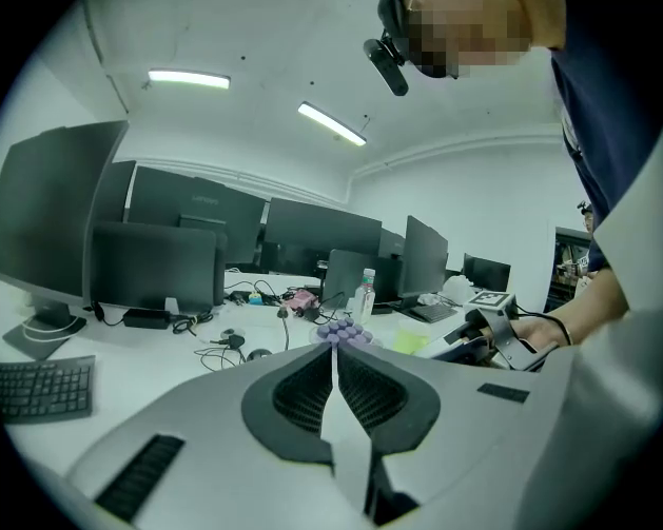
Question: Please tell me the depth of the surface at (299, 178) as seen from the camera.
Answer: 3.00 m.

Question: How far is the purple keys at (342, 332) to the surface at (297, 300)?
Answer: 0.45 m.

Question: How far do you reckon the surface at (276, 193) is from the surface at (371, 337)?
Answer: 3.35 m.

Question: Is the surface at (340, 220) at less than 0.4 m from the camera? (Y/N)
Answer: N.

